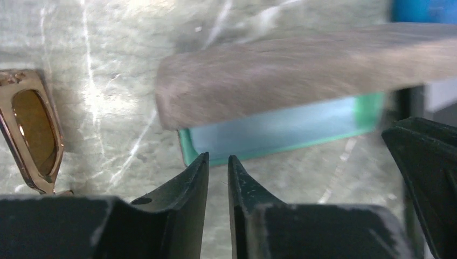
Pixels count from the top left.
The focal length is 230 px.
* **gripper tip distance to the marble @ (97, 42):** 10.3 centimeters
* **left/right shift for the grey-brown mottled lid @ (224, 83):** 0.5 centimeters to the right
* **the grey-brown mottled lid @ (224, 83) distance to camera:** 8.2 centimeters
